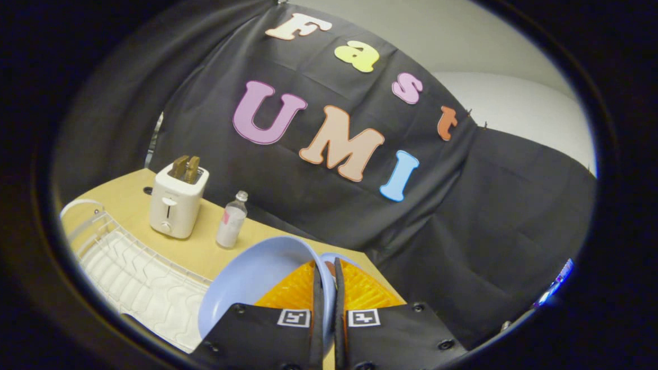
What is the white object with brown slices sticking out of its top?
It is a toaster.
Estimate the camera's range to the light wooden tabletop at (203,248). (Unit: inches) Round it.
Roughly 16 inches.
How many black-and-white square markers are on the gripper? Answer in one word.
Two
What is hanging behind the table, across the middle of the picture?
It is a large black cloth.
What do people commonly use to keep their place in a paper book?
A bookmark
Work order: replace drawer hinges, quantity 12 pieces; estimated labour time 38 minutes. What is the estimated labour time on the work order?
The estimated labour time is 38 minutes.
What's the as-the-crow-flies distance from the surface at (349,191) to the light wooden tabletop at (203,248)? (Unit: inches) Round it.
Around 30 inches, point to point.
